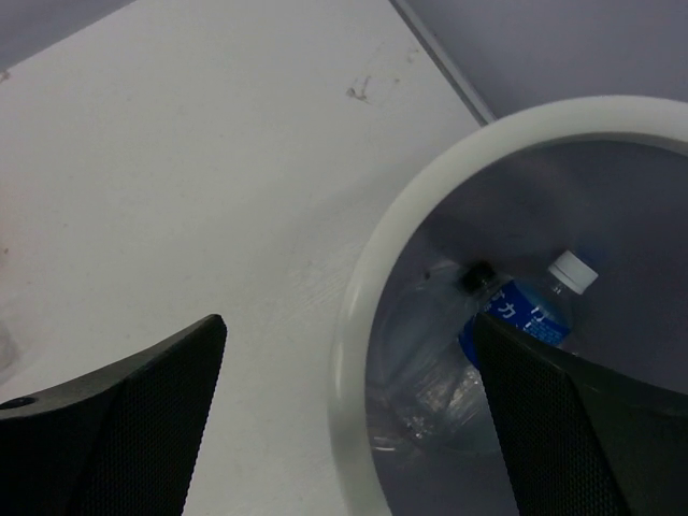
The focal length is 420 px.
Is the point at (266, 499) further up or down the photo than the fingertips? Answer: down
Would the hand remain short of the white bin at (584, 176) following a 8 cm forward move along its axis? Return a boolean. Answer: true
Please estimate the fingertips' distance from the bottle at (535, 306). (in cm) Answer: 22.7 cm
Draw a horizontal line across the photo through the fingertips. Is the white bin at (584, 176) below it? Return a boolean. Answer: false
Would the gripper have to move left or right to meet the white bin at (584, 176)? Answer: right
